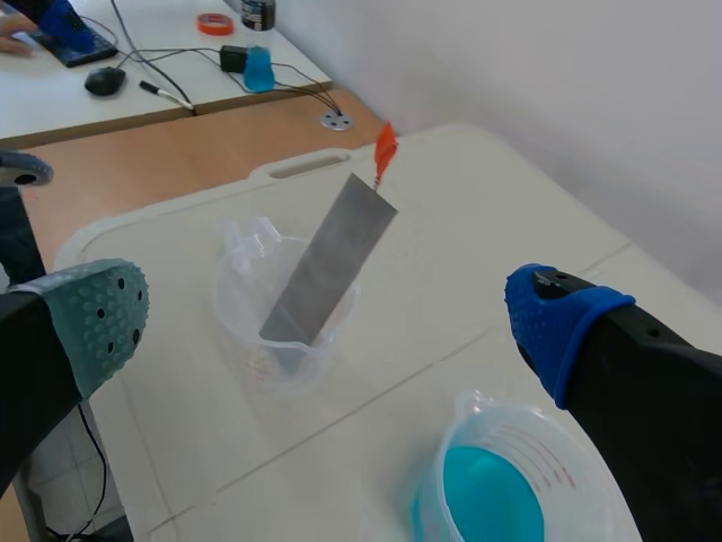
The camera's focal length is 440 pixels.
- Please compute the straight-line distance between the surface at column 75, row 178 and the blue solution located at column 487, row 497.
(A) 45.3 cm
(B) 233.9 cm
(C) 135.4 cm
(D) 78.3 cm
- (D) 78.3 cm
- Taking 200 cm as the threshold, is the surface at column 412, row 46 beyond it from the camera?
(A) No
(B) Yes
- (A) No
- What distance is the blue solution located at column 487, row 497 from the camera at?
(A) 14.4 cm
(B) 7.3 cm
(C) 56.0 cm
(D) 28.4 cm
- (D) 28.4 cm
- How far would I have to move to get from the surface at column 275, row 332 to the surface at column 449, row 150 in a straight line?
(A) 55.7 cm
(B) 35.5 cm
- (B) 35.5 cm
